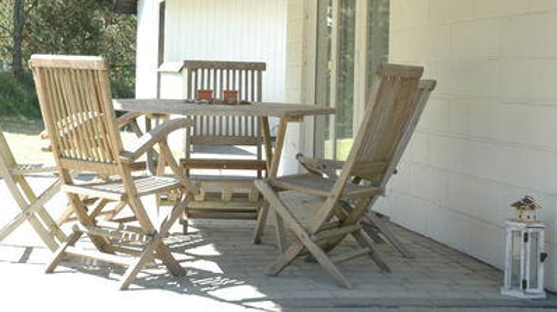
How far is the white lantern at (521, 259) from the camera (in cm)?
414.8
